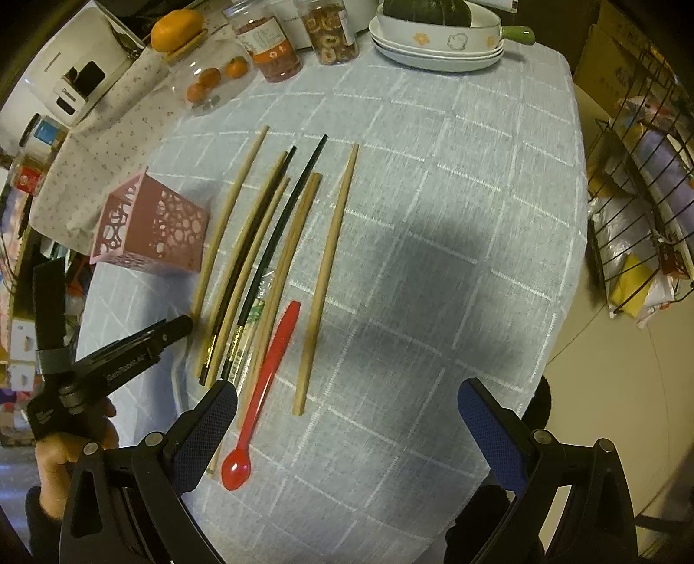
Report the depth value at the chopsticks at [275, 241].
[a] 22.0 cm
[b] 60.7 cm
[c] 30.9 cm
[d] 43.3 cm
[a]
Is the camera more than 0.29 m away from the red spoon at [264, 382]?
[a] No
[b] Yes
[a]
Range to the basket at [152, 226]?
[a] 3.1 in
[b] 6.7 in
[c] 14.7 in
[b]
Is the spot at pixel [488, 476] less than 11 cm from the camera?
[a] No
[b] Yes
[a]
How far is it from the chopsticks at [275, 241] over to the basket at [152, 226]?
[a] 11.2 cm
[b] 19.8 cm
[a]
